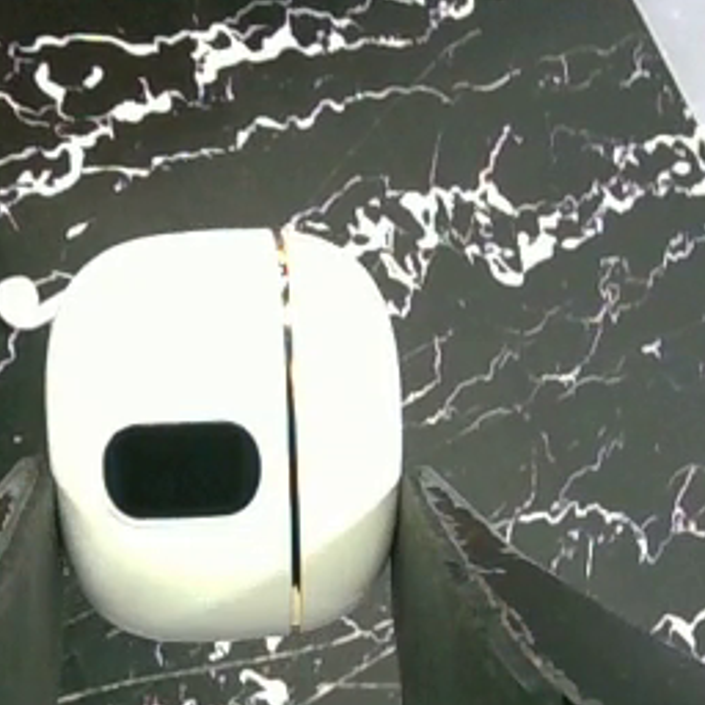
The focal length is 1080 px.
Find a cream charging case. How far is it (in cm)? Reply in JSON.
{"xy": [224, 430], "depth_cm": 12.7}
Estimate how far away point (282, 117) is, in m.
0.477
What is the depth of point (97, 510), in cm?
13.0
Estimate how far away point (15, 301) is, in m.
0.385
